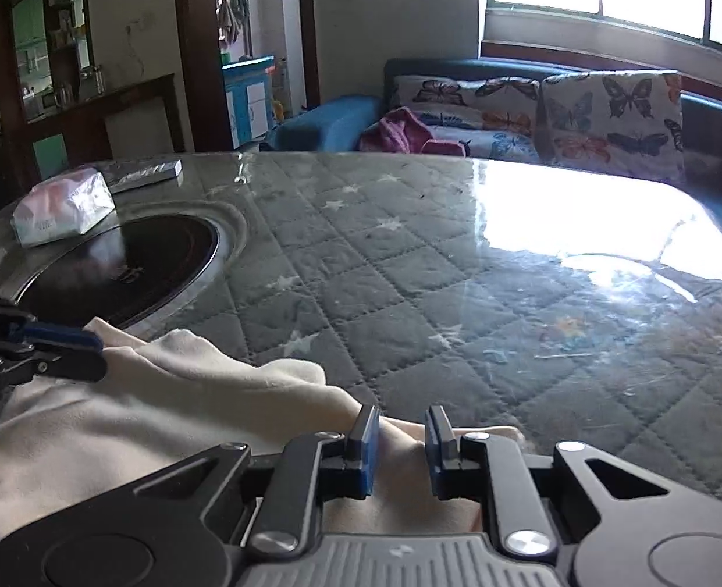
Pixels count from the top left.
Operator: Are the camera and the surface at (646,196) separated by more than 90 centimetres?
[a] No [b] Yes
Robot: [a]
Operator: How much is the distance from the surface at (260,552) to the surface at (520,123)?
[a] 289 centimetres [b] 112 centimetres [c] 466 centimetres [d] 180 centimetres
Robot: [d]
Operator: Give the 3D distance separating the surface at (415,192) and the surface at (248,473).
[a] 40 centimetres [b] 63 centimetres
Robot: [a]
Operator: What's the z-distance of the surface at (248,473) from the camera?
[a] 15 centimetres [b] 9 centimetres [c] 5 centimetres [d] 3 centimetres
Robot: [b]
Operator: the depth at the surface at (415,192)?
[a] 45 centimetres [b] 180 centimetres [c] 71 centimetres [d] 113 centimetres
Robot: [a]
